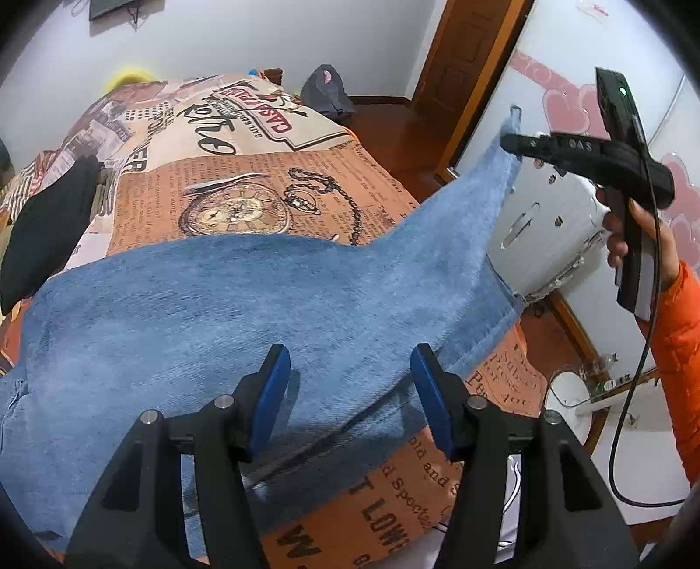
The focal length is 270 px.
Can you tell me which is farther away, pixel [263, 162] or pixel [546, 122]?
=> pixel [546, 122]
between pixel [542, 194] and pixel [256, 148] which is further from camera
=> pixel [542, 194]
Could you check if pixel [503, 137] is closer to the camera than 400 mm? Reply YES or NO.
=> YES.
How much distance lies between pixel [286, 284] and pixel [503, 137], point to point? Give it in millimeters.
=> 243
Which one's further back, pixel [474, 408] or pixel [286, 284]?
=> pixel [286, 284]
